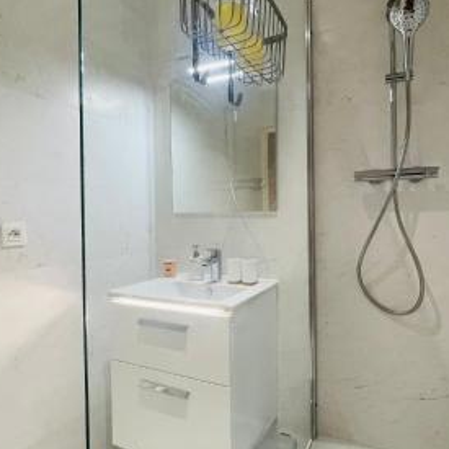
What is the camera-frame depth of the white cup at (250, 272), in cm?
151.8
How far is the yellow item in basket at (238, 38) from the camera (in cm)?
132.7
